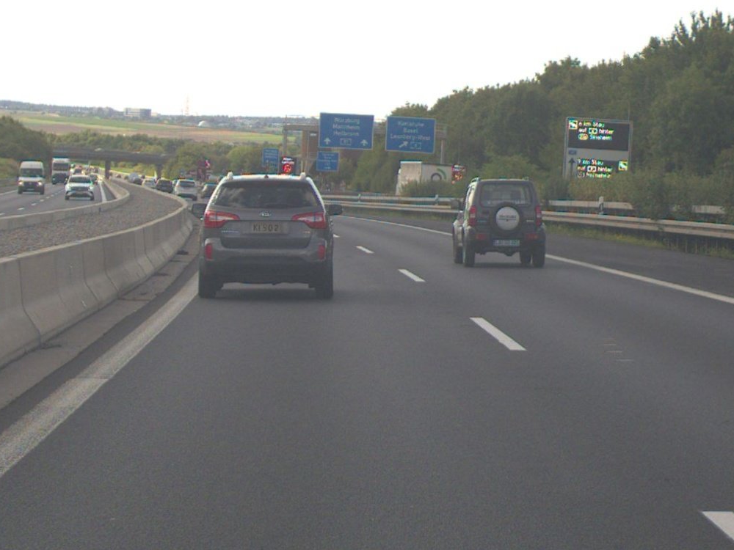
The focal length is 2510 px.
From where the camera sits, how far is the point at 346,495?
495 inches

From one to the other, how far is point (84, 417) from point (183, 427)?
3.25 ft

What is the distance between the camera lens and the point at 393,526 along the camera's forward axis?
1150 cm

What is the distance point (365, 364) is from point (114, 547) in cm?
1055

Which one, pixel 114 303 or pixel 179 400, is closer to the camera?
pixel 179 400

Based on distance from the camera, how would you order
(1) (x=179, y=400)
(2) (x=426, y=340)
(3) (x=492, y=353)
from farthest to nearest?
(2) (x=426, y=340) → (3) (x=492, y=353) → (1) (x=179, y=400)

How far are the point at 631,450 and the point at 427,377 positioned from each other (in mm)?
5502

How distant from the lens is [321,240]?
32483 millimetres

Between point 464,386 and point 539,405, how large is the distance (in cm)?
155

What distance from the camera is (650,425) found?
16362 mm

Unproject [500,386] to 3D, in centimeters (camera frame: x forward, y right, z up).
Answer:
(1917, 101, -85)

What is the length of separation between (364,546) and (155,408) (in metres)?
6.46

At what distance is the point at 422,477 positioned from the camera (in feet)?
43.8

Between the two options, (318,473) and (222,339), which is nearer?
(318,473)

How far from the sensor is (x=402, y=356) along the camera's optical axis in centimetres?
2244

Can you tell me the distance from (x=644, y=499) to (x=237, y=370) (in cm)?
850

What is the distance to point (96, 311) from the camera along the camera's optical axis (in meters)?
27.9

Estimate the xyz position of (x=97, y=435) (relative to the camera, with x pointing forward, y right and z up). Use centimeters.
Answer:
(1540, -165, -98)

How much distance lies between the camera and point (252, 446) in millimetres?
14904

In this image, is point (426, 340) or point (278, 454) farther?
point (426, 340)

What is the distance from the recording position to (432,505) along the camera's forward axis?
12.2 m

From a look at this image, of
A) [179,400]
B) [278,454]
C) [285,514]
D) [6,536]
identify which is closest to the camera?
[6,536]

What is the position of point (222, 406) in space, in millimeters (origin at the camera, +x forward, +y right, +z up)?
(17476, -1008, -908)
